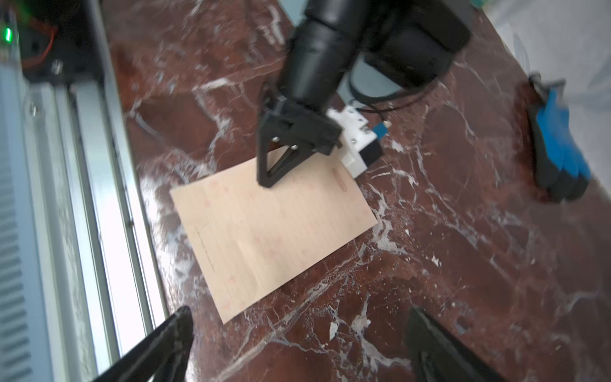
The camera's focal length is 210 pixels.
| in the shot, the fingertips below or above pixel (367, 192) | below |
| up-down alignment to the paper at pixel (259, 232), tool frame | down by 6 cm |
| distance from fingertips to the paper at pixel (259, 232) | 16 cm |
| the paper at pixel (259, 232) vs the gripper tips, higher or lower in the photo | higher |
